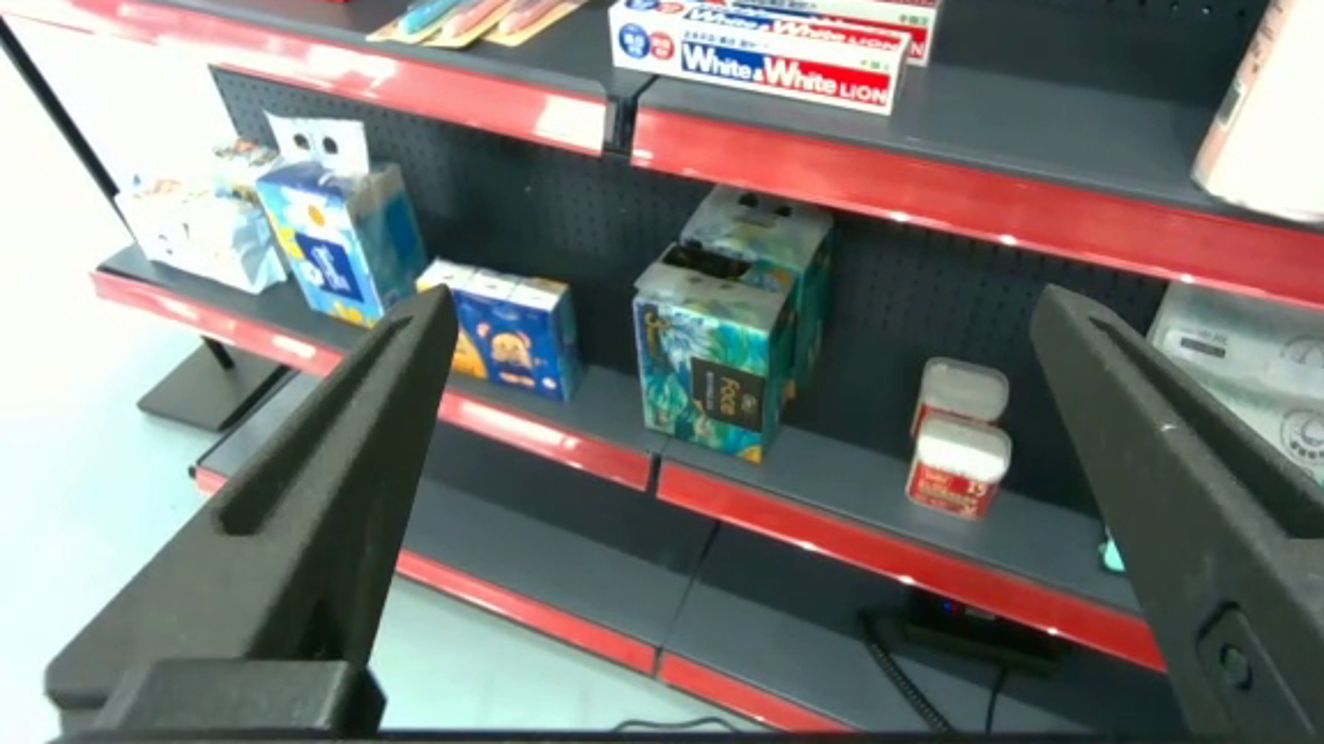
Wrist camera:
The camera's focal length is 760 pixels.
Q1. From the viewpoint of the camera, is the teal carton at x=717, y=321 to the right or left of the blue box at x=341, y=217?
A. right
B. left
A1. A

Q2. Does the teal carton at x=717, y=321 exceed the width that fits between gripper fingers opened to 9.7 cm?
A. No
B. Yes
A2. B

